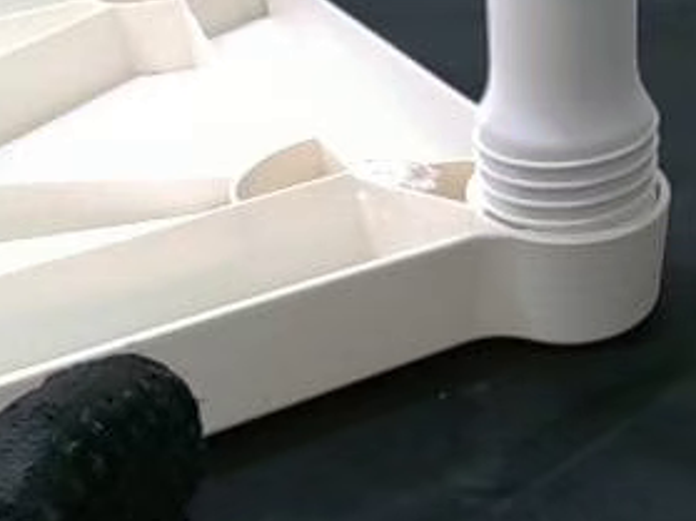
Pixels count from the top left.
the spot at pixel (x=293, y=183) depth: 322 mm
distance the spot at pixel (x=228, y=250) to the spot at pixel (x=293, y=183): 47 mm
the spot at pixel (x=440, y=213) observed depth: 284 mm
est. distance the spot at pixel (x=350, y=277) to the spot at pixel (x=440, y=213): 38 mm
